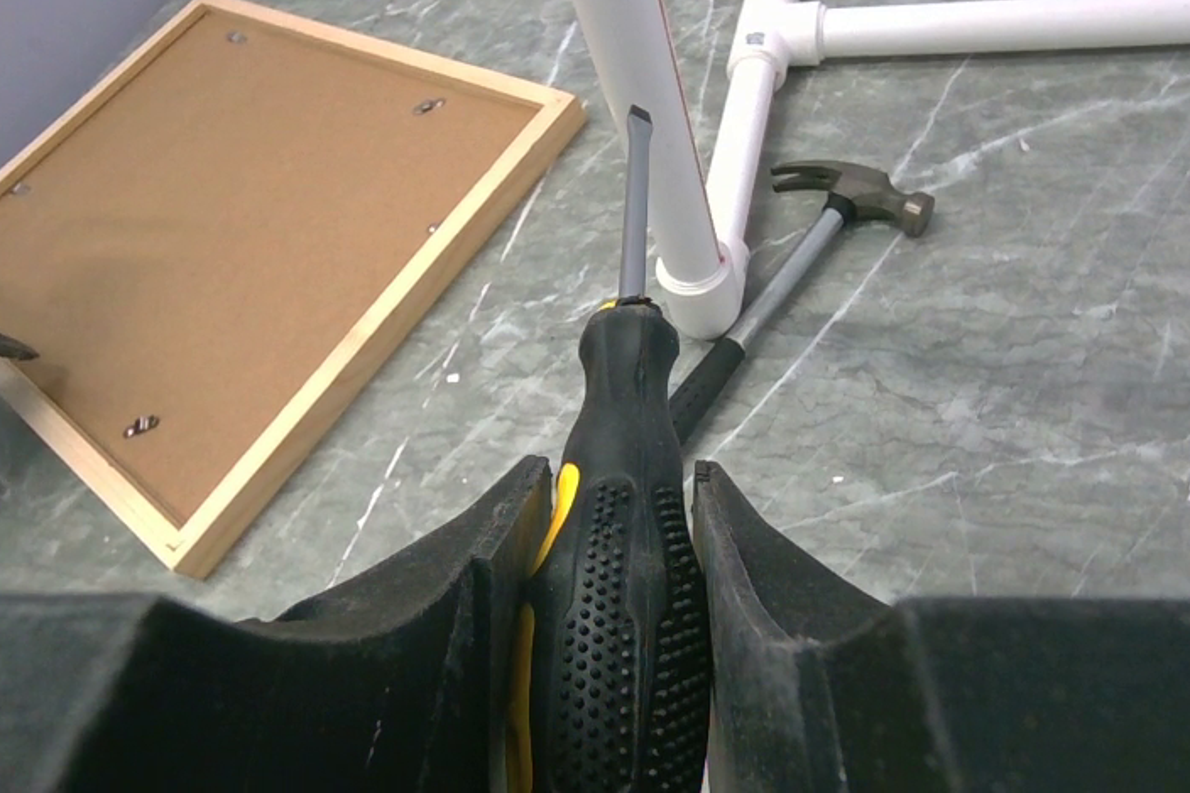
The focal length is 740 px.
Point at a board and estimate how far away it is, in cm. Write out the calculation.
Pixel: (217, 242)
Edges: (39, 436), (372, 39)
Apparent size = √((372 - 39)² + (436 - 39)²) = 518 px
True size ≈ 34.1 cm
Depth = focal length · true size / apparent size = 740 · 34.1 / 518 = 48.7 cm
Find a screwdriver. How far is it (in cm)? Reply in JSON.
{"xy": [609, 704], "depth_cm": 9.6}
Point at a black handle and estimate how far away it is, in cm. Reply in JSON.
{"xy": [709, 377], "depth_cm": 33.0}
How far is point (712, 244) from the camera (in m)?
0.301
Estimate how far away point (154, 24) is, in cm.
67.7
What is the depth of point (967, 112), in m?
0.386
